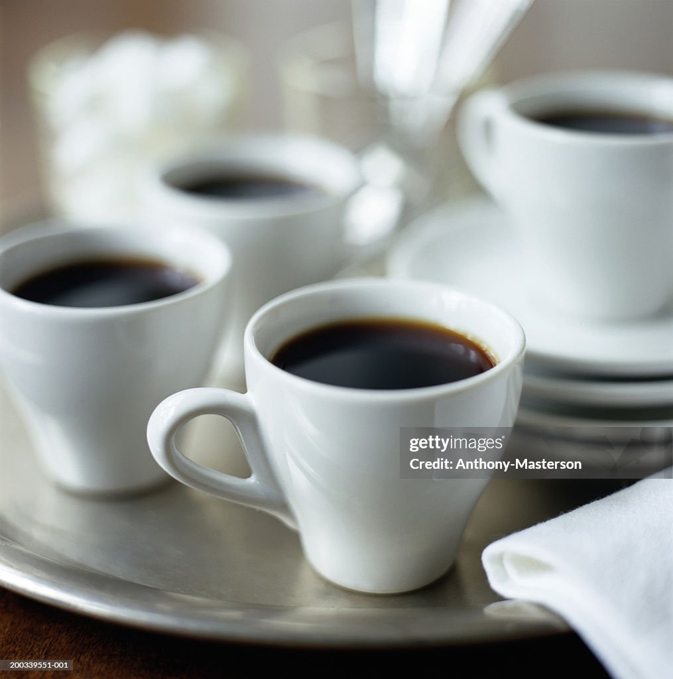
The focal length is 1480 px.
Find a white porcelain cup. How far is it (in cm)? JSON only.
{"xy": [351, 436], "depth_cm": 32.1}
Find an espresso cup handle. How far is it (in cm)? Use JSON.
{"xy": [208, 477], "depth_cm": 34.7}
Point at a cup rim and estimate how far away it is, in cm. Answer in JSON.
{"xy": [382, 393], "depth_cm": 31.6}
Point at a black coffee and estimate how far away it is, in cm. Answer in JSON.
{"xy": [383, 355], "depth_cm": 35.7}
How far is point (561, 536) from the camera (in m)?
0.324
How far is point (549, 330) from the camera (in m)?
0.413
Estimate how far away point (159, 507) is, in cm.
38.7
